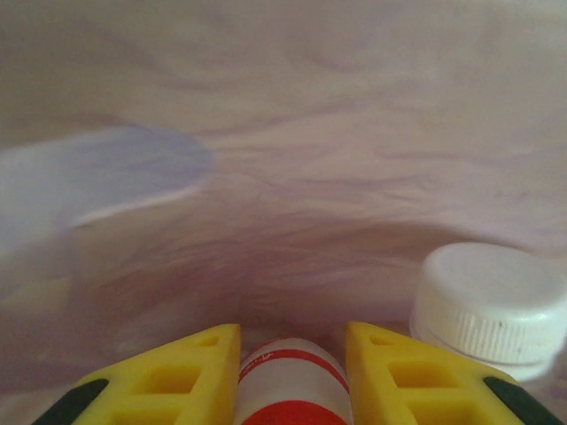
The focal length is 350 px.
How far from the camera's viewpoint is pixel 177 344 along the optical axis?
0.255ft

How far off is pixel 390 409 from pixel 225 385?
0.035 m

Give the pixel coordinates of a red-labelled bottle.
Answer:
[290,389]

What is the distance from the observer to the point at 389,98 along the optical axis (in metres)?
0.140

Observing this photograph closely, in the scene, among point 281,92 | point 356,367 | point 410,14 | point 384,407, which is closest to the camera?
point 384,407

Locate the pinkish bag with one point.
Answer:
[354, 133]

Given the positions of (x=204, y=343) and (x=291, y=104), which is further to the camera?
(x=291, y=104)

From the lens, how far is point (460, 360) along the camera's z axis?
0.068 meters

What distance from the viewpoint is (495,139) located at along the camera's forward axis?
0.462ft

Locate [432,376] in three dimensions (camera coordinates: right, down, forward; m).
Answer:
(0.029, 0.033, 0.070)

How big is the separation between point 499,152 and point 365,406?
0.397 ft

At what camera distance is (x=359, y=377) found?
74mm

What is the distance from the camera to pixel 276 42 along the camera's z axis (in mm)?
125

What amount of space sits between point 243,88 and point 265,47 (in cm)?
1.7

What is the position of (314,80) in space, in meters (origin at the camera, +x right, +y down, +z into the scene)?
(0.011, -0.053, 0.137)

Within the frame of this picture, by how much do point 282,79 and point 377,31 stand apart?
0.126ft

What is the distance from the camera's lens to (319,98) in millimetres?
140

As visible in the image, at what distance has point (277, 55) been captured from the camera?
12.8 centimetres

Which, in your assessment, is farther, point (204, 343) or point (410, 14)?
point (410, 14)
